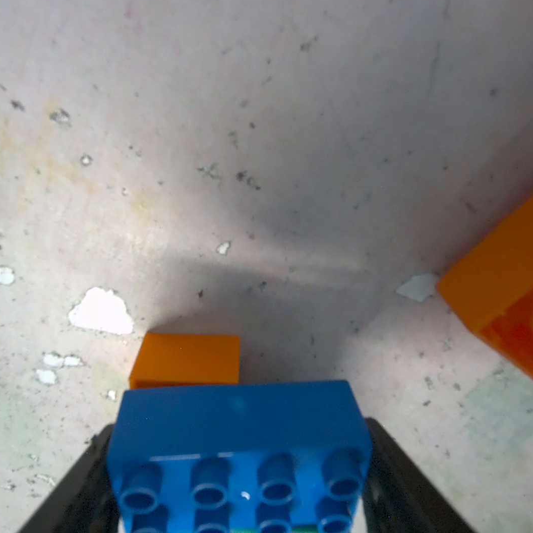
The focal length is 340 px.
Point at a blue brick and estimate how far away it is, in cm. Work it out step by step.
Location: (236, 420)
Endpoints: (106, 456), (371, 456)
Span in the image = 371 − 106 = 265 px
Actual span ≈ 6.1 cm
Distance from the camera = focal length × actual span ÷ span in the image = 340 × 6.1 ÷ 265 = 7.8 cm
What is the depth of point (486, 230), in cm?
9.6
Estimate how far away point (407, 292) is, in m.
0.105
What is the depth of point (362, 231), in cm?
9.8
